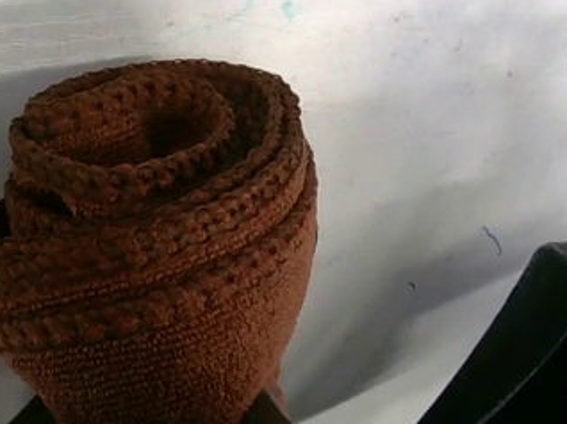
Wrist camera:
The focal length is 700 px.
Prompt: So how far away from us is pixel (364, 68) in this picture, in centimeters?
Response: The camera is 19.2 centimeters from pixel (364, 68).

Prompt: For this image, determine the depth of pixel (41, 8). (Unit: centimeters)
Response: Pixel (41, 8) sits about 12.8 centimeters away.

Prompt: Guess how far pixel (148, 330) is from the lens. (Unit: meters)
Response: About 0.097 meters.

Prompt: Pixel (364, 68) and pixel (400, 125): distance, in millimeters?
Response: About 26 millimeters, straight-line.

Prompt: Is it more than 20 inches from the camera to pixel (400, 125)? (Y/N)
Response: N

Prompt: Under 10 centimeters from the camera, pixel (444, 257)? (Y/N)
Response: N

